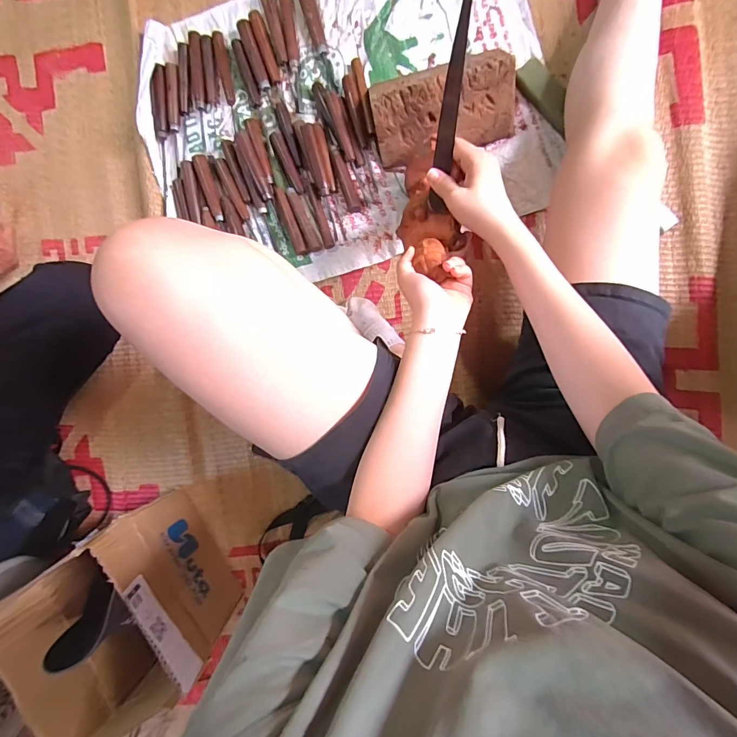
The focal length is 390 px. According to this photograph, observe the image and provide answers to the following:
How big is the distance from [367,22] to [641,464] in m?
0.722

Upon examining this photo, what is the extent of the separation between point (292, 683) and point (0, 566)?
2.324ft

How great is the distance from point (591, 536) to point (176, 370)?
0.351 m

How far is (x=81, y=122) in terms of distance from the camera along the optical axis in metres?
0.689

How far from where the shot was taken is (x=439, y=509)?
0.369 m

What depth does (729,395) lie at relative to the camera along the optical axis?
0.580 m

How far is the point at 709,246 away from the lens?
55.2 centimetres

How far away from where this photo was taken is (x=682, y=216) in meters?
0.560

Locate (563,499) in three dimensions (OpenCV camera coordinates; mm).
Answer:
(164, 110, 327)

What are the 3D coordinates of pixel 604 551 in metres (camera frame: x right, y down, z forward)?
(0.153, 0.118, 0.253)

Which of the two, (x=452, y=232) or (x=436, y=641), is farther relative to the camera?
(x=452, y=232)

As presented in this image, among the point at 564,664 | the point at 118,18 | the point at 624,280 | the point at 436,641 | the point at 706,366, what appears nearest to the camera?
the point at 564,664

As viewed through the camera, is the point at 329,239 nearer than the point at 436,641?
No

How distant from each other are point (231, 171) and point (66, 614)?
2.371 feet

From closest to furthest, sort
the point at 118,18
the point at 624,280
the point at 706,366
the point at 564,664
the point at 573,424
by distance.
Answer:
the point at 564,664, the point at 573,424, the point at 624,280, the point at 706,366, the point at 118,18

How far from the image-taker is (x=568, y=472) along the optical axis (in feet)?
1.116

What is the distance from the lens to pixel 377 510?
1.201ft

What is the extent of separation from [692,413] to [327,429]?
0.573 meters

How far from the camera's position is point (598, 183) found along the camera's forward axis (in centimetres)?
45.0

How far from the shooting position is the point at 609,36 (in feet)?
1.594

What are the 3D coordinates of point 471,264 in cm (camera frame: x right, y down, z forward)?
(16.5, -16.7, 61.4)

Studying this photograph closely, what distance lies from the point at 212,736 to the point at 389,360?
0.990 feet

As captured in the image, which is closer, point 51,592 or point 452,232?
point 452,232
